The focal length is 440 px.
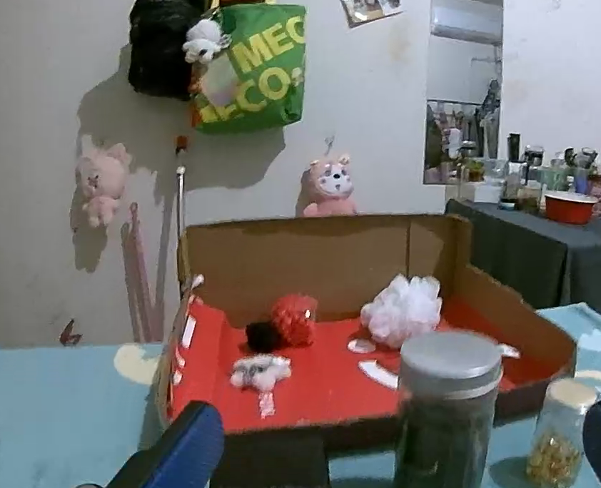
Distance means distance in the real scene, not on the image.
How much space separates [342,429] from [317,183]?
1.106 metres

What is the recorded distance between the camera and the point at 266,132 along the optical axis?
4.556ft

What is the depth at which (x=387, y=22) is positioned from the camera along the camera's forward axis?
1335 millimetres

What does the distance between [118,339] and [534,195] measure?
5.008 ft

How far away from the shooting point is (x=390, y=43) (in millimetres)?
1353

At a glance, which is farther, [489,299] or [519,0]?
[519,0]

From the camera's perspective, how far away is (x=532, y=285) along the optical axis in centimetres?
97.4

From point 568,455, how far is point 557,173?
142.4 centimetres

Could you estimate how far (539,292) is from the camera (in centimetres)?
93.7

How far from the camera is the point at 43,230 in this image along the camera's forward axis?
1375 mm

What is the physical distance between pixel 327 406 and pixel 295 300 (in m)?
0.154

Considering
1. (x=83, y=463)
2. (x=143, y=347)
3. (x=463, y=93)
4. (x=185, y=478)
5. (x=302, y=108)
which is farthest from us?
(x=463, y=93)

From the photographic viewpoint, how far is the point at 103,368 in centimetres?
46.4

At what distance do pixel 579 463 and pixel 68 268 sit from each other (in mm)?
1571

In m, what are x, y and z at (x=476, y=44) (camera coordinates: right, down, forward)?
(0.593, -0.738, 1.372)

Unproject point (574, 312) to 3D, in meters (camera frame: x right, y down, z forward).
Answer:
(0.403, 0.100, 0.550)

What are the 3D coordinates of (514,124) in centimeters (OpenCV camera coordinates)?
(77.6, -46.5, 145.4)

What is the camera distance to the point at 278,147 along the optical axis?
1.404m

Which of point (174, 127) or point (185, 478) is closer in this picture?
point (185, 478)

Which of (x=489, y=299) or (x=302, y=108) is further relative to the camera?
(x=302, y=108)

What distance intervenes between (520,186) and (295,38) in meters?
0.858

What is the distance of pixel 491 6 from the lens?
52.78 inches

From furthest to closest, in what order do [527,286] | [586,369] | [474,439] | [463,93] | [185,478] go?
1. [463,93]
2. [527,286]
3. [586,369]
4. [474,439]
5. [185,478]
